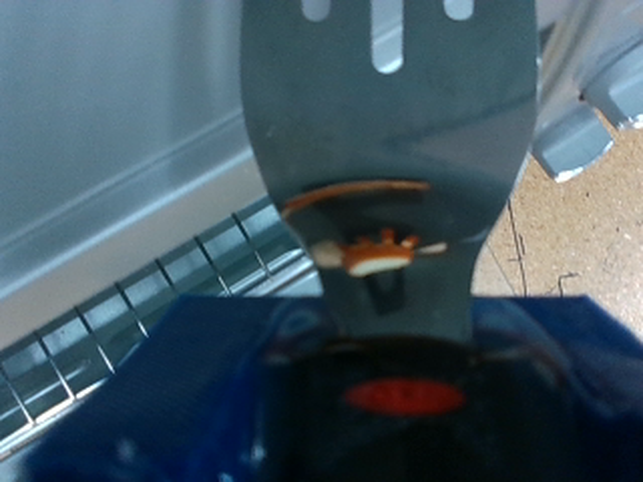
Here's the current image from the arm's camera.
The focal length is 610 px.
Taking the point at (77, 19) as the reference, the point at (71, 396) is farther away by 143 mm.
